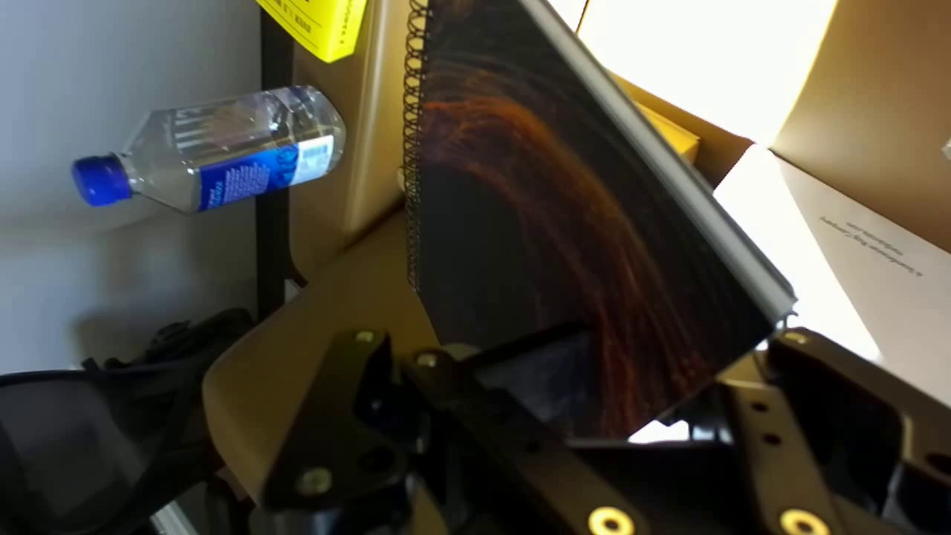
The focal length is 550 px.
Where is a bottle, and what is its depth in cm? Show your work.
Location: (223, 151)
Edges: (200, 106), (218, 205)
Apparent span = sqrt((218 - 200)^2 + (205 - 106)^2) = 101 px
Actual span: about 7.3 cm
Distance from the camera = focal length * actual span / apparent span = 550 * 7.3 / 101 = 39.8 cm
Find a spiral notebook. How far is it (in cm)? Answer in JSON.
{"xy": [573, 231], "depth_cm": 12.9}
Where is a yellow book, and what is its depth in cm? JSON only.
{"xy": [328, 39], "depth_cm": 36.8}
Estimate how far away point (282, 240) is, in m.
2.15
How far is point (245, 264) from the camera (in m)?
2.35
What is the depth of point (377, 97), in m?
0.42
